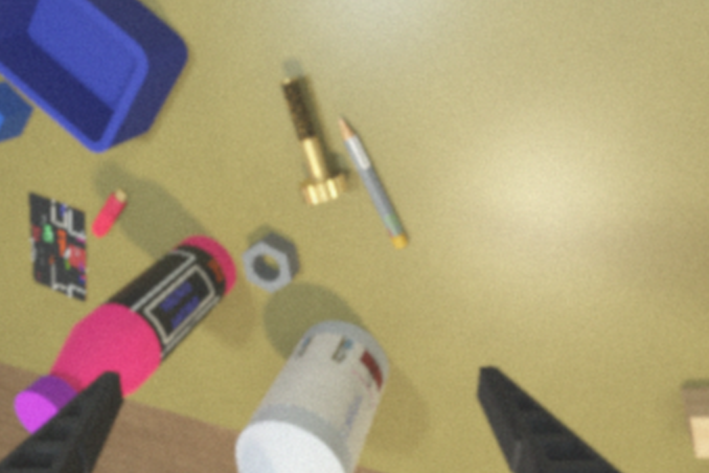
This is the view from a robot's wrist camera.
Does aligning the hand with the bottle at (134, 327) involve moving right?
Nope.
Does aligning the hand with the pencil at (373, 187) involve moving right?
Yep.
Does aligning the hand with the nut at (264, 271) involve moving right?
Nope.
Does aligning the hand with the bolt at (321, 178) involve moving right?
Yep.
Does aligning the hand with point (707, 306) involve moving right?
Yep.
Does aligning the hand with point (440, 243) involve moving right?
Yep.
